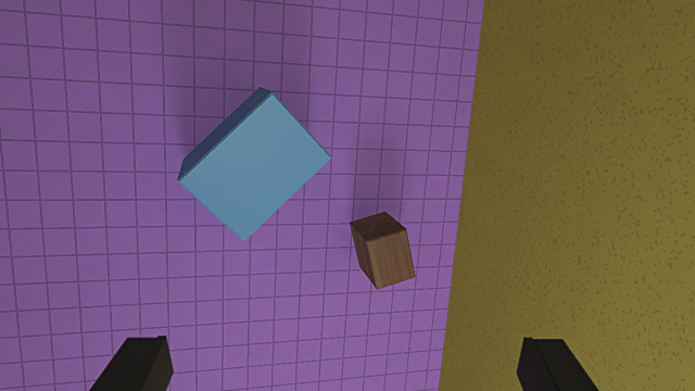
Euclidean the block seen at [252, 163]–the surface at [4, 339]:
0.216 metres
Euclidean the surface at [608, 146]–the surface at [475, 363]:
0.557 metres
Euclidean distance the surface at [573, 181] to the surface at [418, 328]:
0.472 metres
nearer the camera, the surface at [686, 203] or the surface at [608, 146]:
the surface at [686, 203]
